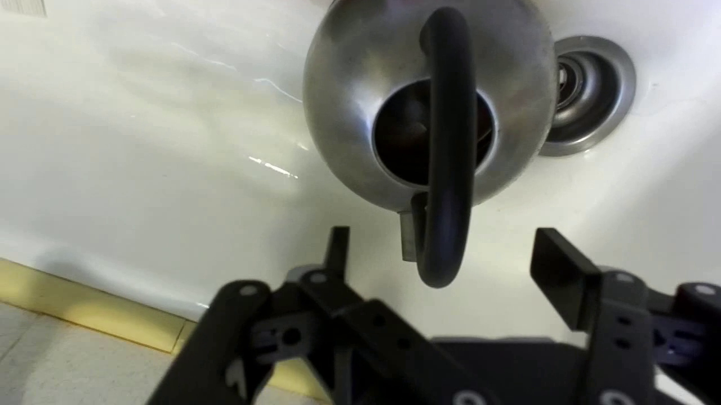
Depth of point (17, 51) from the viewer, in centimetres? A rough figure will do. Roughly 36 centimetres from the viewpoint.
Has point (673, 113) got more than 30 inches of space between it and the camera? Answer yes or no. No
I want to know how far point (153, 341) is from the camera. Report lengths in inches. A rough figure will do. It's roughly 12 inches from the lens.
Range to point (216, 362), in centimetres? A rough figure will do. Somewhere near 9 centimetres.
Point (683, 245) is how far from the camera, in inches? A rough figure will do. 13 inches.
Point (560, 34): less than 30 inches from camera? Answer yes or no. Yes
